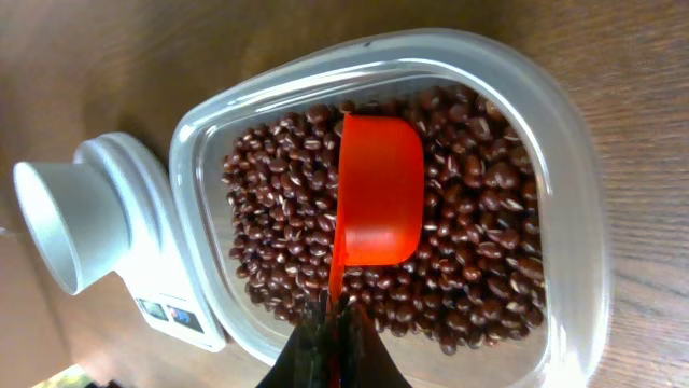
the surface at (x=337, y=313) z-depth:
9 centimeters
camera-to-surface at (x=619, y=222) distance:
13 centimeters
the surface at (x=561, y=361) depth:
8 centimeters
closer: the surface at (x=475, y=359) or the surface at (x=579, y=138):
the surface at (x=579, y=138)
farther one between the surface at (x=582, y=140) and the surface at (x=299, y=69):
the surface at (x=299, y=69)
